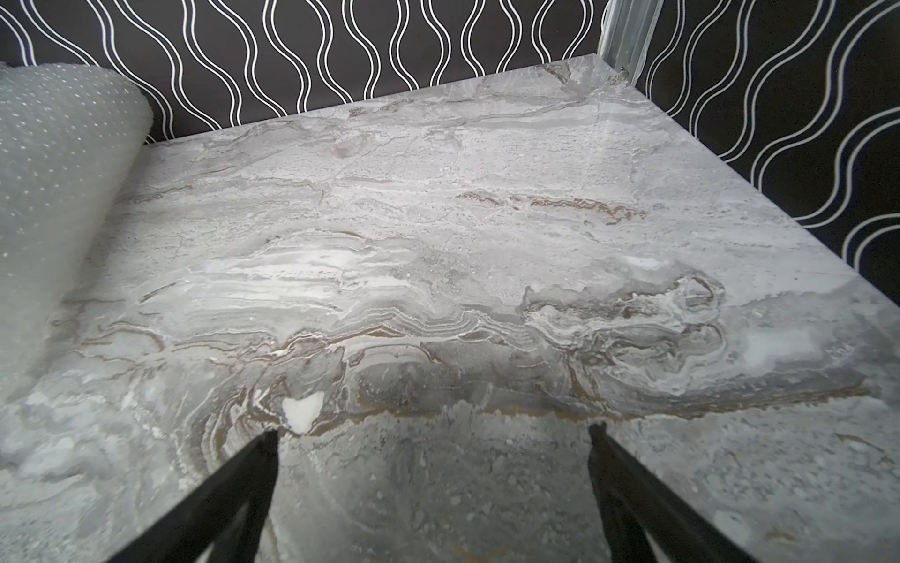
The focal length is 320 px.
The side of the gripper that the bubble wrap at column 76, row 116 is on is the left.
